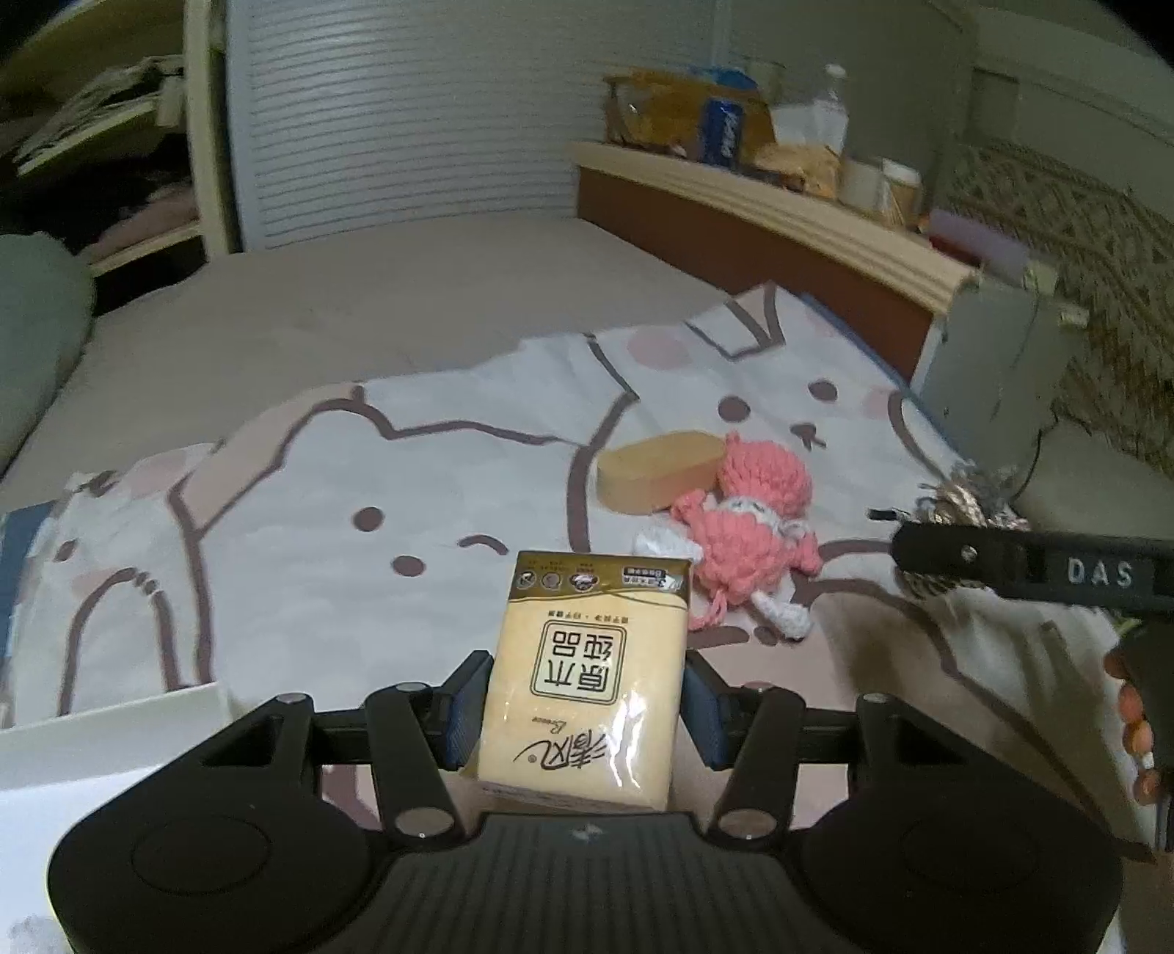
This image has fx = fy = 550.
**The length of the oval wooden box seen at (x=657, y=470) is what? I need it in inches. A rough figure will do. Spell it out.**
three inches

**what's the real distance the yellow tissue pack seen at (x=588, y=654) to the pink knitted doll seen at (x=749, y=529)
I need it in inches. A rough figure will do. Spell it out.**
six inches

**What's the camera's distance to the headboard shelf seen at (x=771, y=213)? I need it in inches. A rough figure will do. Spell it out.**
eighteen inches

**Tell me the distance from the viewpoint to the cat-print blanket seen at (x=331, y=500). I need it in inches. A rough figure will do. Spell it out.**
thirteen inches

